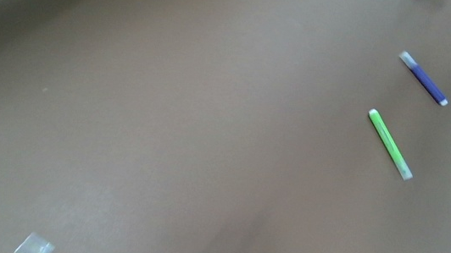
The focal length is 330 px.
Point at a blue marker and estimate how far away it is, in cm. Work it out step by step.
Pixel: (421, 76)
Edge pixels: (402, 53), (445, 105)
Span in pixels = sqrt((445 - 402)^2 + (105 - 53)^2) = 67 px
True span: about 13.4 cm
Depth = focal length * true span / span in pixels = 330 * 13.4 / 67 = 66.0 cm
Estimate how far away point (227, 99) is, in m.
0.492
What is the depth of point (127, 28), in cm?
48.0
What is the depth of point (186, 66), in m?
0.490
